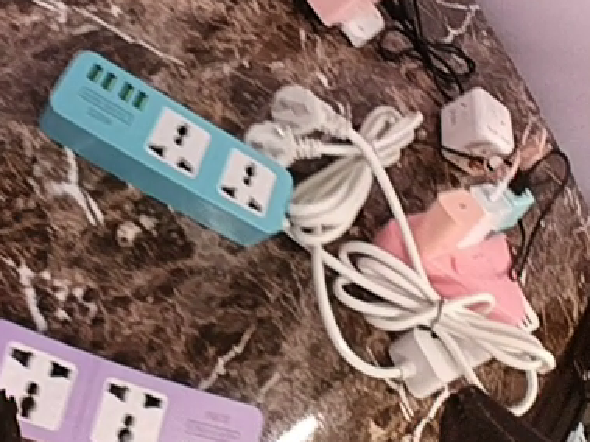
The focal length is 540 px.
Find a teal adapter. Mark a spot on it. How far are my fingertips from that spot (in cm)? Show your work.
Where the fingertips would meet: pixel (239, 426), depth: about 9.2 cm
Teal adapter: pixel (117, 122), depth: about 30.0 cm
Ahead = object depth - fingertip depth = 30.0 - 9.2 = 20.8 cm
Right of the fingertips: about -6.4 cm
Down from the fingertips: about -6.6 cm
Total distance = sqrt(ahead^2 + right^2 + down^2) = sqrt(20.8^2 + (-6.4)^2 + (-6.6)^2) = 22.7 cm
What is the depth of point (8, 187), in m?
0.284
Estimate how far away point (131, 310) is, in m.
0.290
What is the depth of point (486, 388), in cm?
40.1
